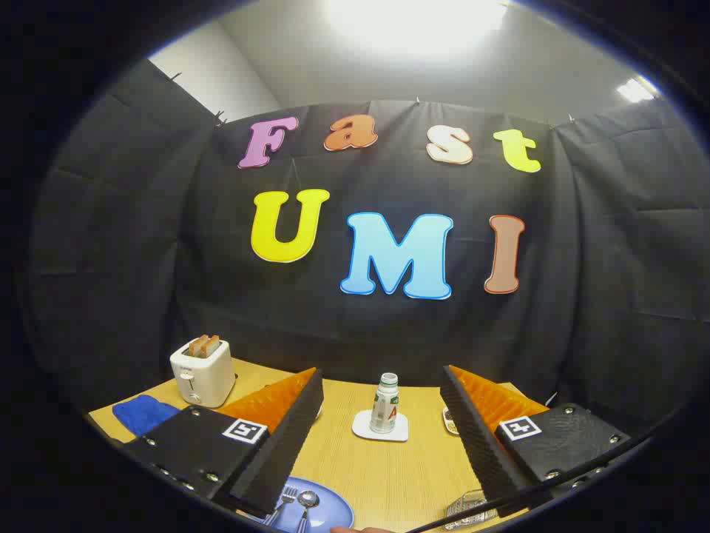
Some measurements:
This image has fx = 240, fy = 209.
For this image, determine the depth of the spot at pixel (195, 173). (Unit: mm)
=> 942
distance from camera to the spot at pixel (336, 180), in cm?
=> 80.7
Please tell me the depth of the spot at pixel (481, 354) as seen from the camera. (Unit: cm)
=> 68.7
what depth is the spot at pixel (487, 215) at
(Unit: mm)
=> 707
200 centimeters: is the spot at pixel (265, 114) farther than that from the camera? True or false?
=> False
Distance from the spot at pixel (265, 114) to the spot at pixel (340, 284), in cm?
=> 101.2
